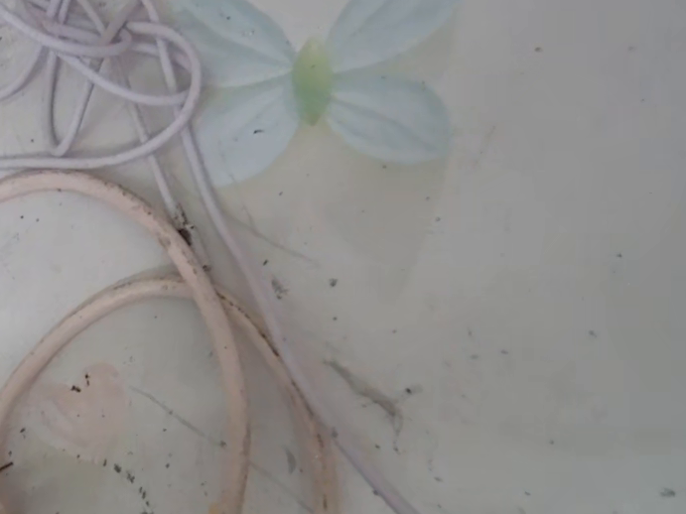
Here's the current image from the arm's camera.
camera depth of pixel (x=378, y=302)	23.4 centimeters
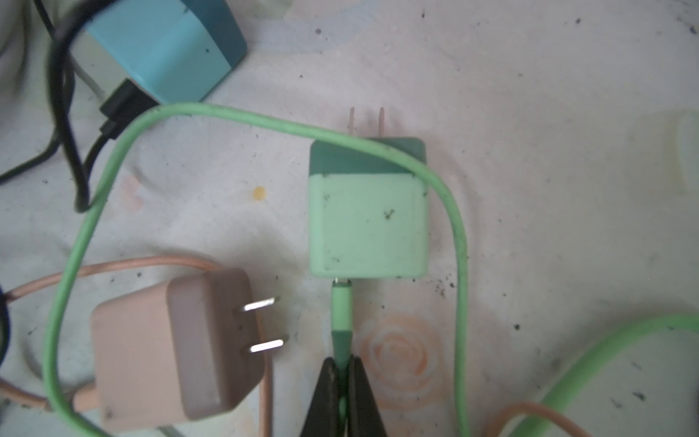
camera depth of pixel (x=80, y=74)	11.9 centimeters
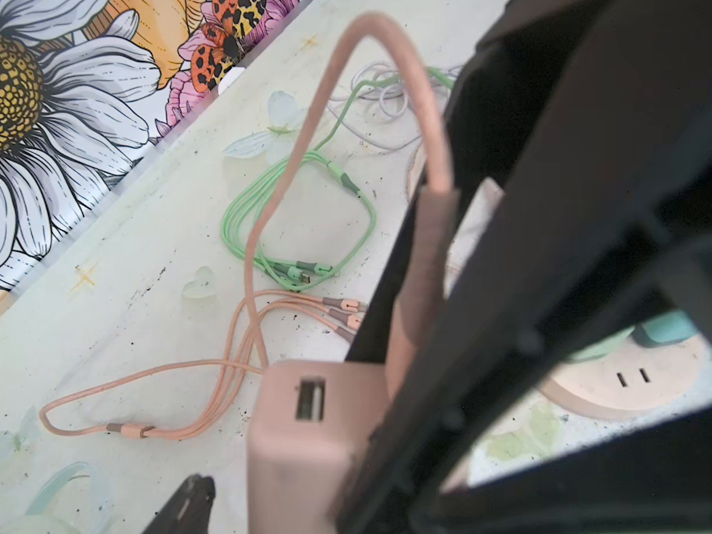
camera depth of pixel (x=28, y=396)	32.7 centimeters
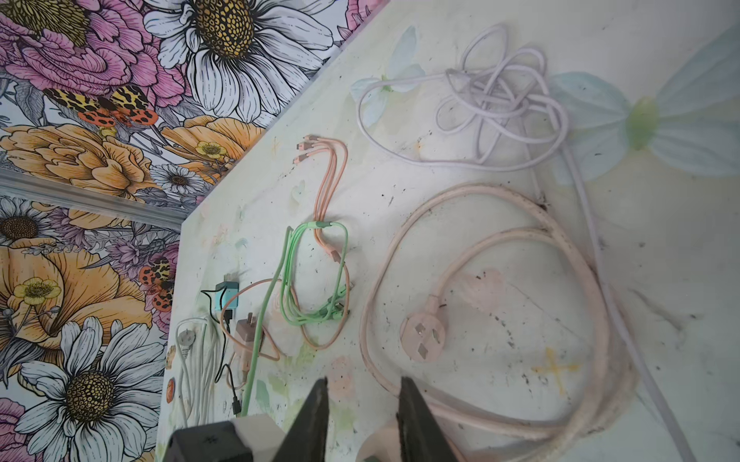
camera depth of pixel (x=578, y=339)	16.3 centimeters
